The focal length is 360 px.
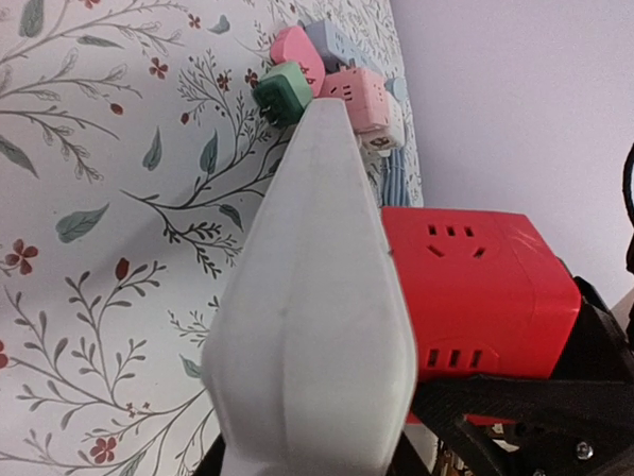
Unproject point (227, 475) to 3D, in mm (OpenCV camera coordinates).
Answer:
(-17, 47, 60)

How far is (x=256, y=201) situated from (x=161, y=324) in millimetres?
118

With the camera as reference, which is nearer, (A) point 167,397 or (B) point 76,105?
(B) point 76,105

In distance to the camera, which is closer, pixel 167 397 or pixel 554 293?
pixel 554 293

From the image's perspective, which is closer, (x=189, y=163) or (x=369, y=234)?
(x=369, y=234)

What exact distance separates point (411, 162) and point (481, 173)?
18.0 centimetres

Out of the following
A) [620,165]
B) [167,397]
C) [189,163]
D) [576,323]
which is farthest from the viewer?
[620,165]

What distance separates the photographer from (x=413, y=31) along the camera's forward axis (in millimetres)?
748

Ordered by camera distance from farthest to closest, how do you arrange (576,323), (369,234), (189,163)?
(189,163) > (576,323) > (369,234)

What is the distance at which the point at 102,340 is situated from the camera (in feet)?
0.500

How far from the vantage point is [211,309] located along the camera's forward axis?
0.724 ft

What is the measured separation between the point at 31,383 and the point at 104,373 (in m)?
0.040

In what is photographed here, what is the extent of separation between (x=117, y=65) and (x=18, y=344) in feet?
0.493

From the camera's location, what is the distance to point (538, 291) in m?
0.083

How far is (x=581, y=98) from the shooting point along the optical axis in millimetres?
594

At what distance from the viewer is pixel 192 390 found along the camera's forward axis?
19.9cm

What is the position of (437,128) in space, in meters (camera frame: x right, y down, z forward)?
(0.270, -0.246, 0.760)

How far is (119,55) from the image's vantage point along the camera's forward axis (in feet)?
0.535

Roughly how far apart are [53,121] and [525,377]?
21.4 cm

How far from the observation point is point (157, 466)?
0.548ft

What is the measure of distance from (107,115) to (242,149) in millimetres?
110

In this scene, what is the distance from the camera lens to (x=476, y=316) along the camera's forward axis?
3.35 inches

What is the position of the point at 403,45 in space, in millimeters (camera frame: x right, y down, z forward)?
(206, -458, 764)
